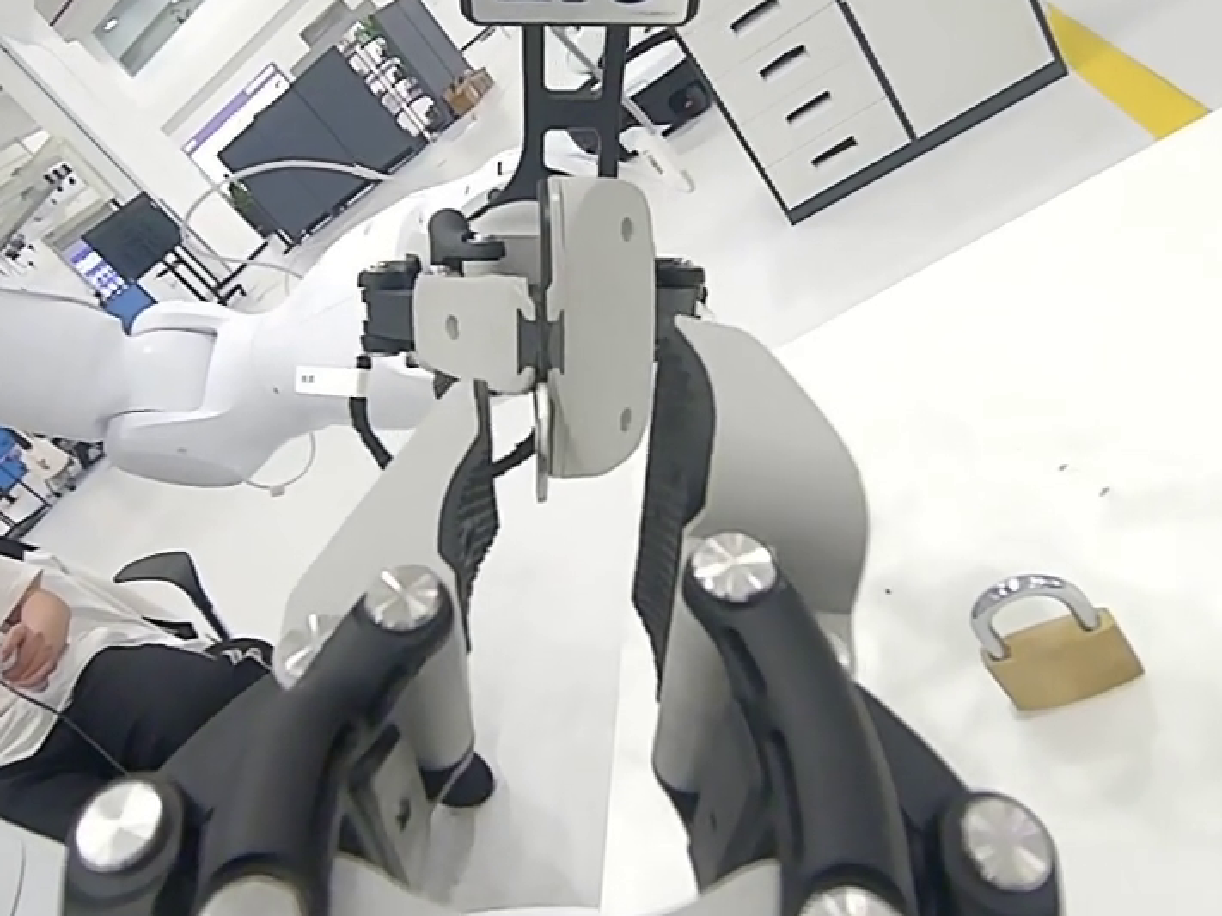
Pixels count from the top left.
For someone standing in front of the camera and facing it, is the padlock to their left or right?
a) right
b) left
b) left
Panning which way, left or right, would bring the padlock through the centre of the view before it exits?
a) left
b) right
b) right
